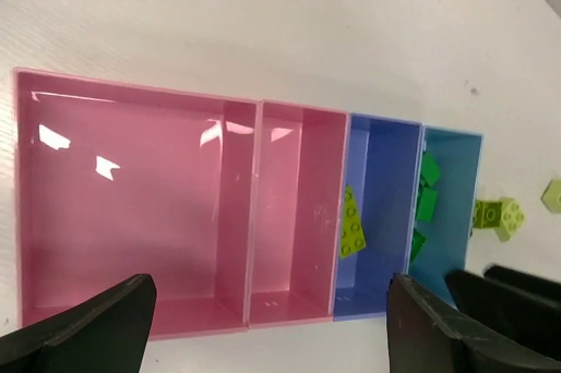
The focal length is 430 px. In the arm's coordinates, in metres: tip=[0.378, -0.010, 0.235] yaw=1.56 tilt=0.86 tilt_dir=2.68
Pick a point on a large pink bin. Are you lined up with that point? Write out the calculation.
Large pink bin: at (130, 213)
Spot straight below the gripper: (143, 226)
Offset right in the image ~ -0.010 m
Offset up in the image ~ 0.011 m
Image right, in the arm's axes = (cos(yaw), sin(yaw)) = (cos(1.56), sin(1.56)) = (0.011, 1.000)
Image up, in the arm's axes = (-sin(yaw), cos(yaw)) = (-1.000, 0.011)
Move = offset right * image right + offset up * image up = -0.010 * (0.011, 1.000) + 0.011 * (-1.000, 0.011) = (-0.011, -0.010) m
Goal = tip + move = (0.378, -0.010) + (-0.011, -0.010) = (0.367, -0.020) m
Distance to move = sqrt((-0.011)**2 + (-0.010)**2) = 0.015 m
Lined up (within 0.02 m)? 0.015 < 0.02, so yes
